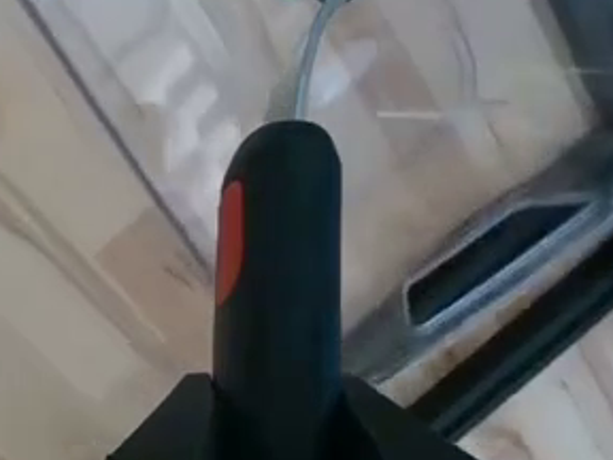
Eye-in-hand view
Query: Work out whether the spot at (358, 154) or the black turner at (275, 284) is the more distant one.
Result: The spot at (358, 154).
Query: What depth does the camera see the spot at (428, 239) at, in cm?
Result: 34.1 cm.
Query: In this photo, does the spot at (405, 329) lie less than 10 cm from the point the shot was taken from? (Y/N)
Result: N.
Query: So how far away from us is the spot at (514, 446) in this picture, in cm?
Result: 38.1 cm.
